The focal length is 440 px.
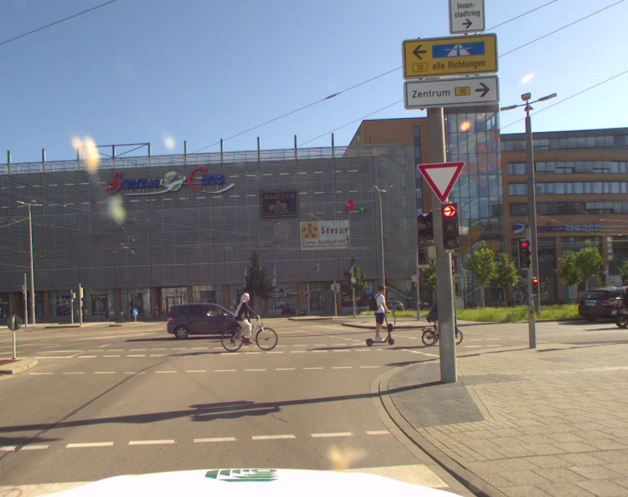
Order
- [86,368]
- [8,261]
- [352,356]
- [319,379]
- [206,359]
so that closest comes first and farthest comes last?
[319,379] → [86,368] → [206,359] → [352,356] → [8,261]

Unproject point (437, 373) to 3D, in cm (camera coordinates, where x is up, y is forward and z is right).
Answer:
(-244, 898, 234)

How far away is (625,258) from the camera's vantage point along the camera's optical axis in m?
77.9

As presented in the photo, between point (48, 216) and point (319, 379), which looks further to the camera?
point (48, 216)

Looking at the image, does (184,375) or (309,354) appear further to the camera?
(309,354)

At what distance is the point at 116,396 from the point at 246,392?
2.21 m

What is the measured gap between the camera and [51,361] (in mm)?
10465

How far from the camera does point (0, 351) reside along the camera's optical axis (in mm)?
13384

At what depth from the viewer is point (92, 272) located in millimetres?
59177

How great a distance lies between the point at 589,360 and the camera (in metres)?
10.6

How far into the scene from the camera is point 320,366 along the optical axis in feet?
34.3

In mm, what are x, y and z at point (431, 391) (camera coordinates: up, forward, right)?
(-2330, 7457, 1870)

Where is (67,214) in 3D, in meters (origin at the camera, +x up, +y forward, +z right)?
(5.18, 59.49, -36.00)

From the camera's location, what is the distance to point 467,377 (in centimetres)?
863

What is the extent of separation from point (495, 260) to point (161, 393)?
145 ft

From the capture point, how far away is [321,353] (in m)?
12.9

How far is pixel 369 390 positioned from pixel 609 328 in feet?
55.4

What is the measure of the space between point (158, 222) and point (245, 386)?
2279 inches

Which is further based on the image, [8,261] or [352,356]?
[8,261]

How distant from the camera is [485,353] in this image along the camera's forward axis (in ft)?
41.0

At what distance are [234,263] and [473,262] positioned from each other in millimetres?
30724

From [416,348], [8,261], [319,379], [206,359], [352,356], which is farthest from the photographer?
[8,261]

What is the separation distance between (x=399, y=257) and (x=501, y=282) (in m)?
13.4
